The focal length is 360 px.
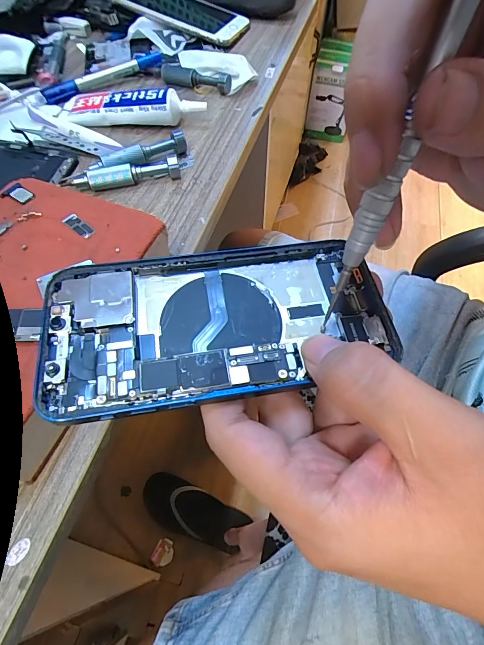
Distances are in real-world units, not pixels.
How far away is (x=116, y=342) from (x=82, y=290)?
31 mm

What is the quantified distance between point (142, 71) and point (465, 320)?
0.44m

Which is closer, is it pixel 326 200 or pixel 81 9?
pixel 81 9

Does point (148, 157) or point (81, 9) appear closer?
point (148, 157)

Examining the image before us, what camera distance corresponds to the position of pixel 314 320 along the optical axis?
0.529 ft

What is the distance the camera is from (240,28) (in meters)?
0.43

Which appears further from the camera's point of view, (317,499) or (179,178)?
(179,178)

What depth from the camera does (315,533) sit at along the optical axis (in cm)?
11.3

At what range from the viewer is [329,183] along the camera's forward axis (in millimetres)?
1395

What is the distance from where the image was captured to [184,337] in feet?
0.51

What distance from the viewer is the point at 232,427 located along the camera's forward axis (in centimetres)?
13.4

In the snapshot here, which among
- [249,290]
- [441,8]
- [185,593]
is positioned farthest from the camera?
[185,593]

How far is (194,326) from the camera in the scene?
0.16 meters

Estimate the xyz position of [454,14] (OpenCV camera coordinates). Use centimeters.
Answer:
(5.6, -8.1, 9.4)

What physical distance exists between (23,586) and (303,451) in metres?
0.14

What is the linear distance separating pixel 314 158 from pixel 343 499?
4.797ft

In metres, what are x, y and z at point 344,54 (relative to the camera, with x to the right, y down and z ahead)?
(0.377, -0.988, 1.322)

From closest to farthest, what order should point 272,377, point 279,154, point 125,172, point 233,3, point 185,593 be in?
1. point 272,377
2. point 125,172
3. point 233,3
4. point 185,593
5. point 279,154

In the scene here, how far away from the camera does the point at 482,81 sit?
0.311 feet

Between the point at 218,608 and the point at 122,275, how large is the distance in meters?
0.33

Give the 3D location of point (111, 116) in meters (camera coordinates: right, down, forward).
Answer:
(-0.120, -0.189, 0.330)

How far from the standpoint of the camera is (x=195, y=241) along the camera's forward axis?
0.27 meters

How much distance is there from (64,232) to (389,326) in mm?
193
